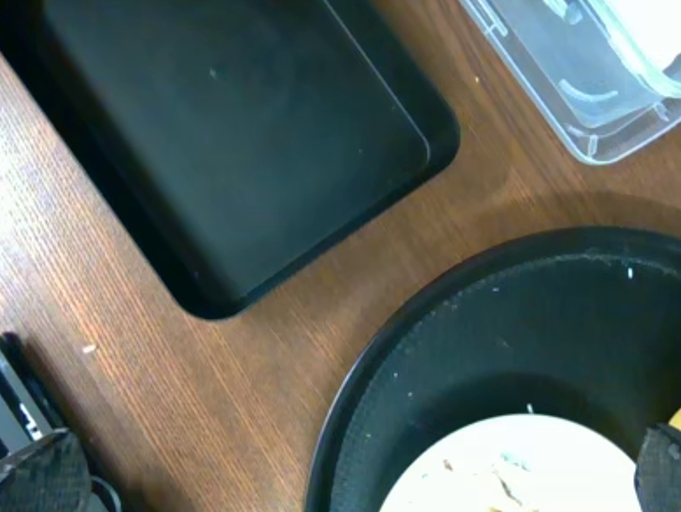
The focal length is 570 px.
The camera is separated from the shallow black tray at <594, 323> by 0.365 m.
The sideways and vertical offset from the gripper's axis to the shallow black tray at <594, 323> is 0.146 m to the right and 0.126 m down.
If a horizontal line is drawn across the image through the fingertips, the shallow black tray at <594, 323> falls above it.
